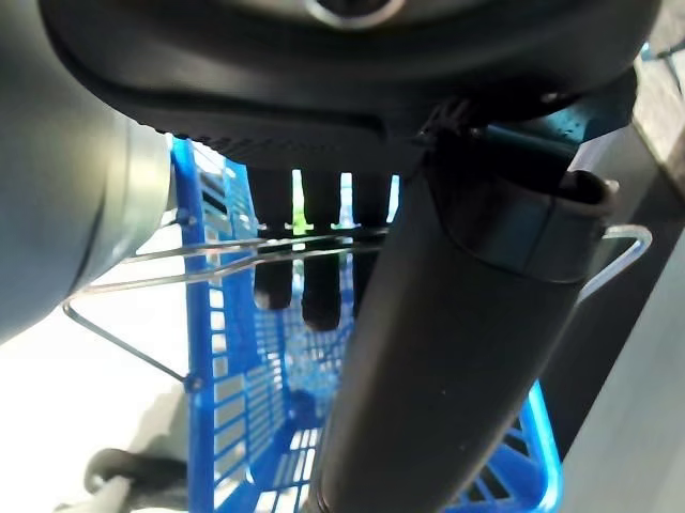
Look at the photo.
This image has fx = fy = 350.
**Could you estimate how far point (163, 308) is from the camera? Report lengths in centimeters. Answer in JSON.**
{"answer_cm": 56.0}

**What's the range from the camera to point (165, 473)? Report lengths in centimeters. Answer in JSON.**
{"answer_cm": 55.6}

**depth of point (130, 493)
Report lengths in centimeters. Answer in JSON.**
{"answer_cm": 54.1}

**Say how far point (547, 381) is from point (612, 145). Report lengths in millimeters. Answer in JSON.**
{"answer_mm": 485}

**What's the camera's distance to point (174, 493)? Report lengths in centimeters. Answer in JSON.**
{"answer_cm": 55.8}

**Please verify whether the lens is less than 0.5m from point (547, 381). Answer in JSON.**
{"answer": false}

